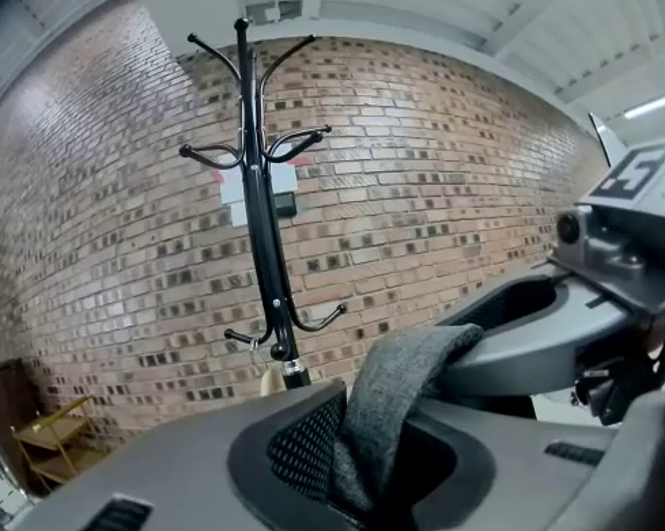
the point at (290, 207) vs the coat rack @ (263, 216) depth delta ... 0.395 m
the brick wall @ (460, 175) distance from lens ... 0.865 m
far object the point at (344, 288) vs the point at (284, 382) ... The point at (344, 288)
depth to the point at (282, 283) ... 0.354 m
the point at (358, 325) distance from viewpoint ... 0.762 m
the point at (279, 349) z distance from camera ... 0.336 m
